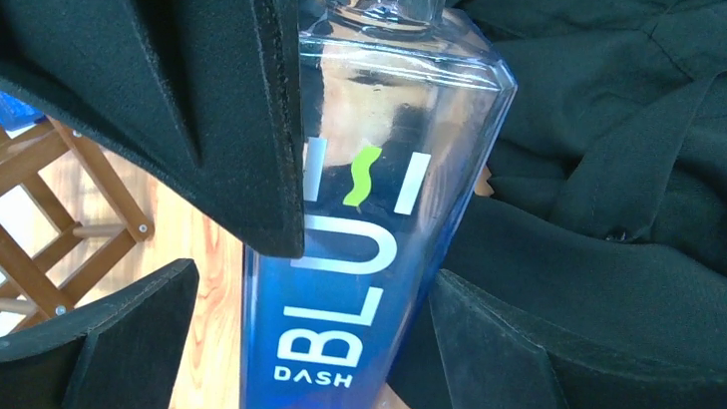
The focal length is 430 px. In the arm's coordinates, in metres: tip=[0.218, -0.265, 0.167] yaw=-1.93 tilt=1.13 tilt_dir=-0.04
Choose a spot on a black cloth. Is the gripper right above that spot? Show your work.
Black cloth: pixel (593, 245)
Going straight down, the gripper lands at: (312, 274)
Gap right in the image ≈ 0.082 m
Gap up in the image ≈ 0.014 m
Image right, in the arm's axes = (cos(yaw), sin(yaw)) = (cos(-1.93), sin(-1.93)) = (-0.352, -0.936)
Image up, in the arm's axes = (-sin(yaw), cos(yaw)) = (0.936, -0.352)
Move = gap right * image right + gap up * image up = 0.082 * (-0.352, -0.936) + 0.014 * (0.936, -0.352) = (-0.016, -0.082) m
Goal = tip + move = (0.218, -0.265) + (-0.016, -0.082) = (0.202, -0.347) m
Distance to move = sqrt((-0.016)^2 + (-0.082)^2) = 0.084 m
Lined up (within 0.02 m)? 0.084 >= 0.02, so no
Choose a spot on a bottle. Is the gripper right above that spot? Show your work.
Bottle: pixel (408, 84)
Going straight down, the gripper lands at: (312, 274)
Gap right in the image ≈ 0.052 m
Gap up in the image ≈ 0.039 m
Image right, in the arm's axes = (cos(yaw), sin(yaw)) = (cos(-1.93), sin(-1.93)) = (-0.352, -0.936)
Image up, in the arm's axes = (-sin(yaw), cos(yaw)) = (0.936, -0.352)
Move = gap right * image right + gap up * image up = 0.052 * (-0.352, -0.936) + 0.039 * (0.936, -0.352) = (0.018, -0.062) m
Goal = tip + move = (0.218, -0.265) + (0.018, -0.062) = (0.236, -0.327) m
Distance to move = sqrt(0.018^2 + (-0.062)^2) = 0.065 m
Lined up (within 0.02 m)? 0.065 >= 0.02, so no
